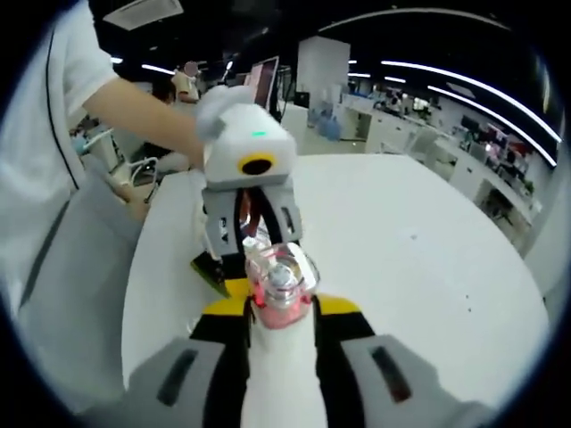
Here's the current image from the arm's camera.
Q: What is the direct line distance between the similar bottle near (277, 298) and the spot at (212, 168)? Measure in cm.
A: About 10.2 centimeters.
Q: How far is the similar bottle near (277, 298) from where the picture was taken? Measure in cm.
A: About 10.0 centimeters.
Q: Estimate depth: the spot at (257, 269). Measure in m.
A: Estimated at 0.107 meters.
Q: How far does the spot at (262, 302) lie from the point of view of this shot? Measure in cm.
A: Looks like 10.3 centimeters.
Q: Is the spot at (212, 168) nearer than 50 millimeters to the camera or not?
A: No
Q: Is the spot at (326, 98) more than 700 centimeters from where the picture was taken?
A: No
